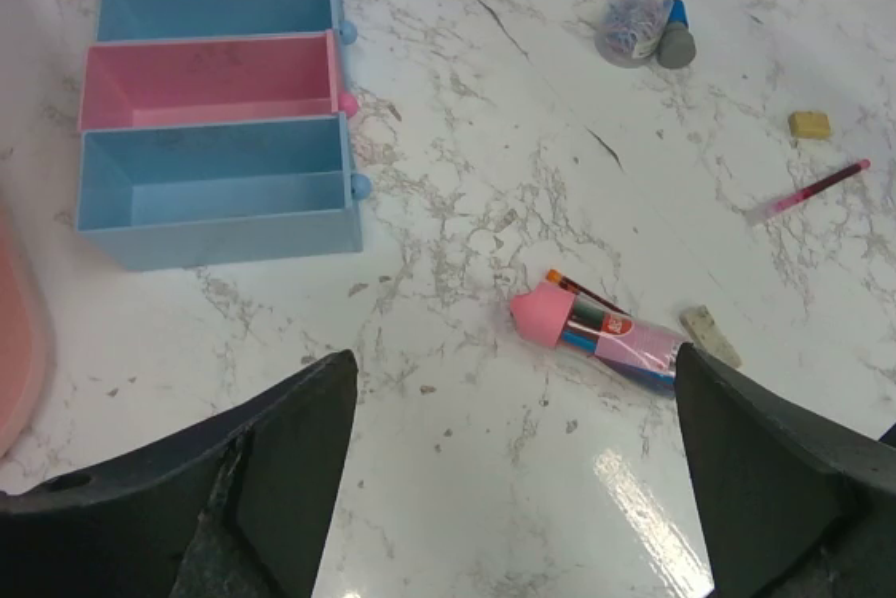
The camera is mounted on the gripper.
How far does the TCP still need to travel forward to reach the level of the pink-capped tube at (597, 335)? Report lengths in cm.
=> Roughly 16.4 cm.
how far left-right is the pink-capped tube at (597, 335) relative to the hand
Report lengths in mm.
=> 55 mm right.
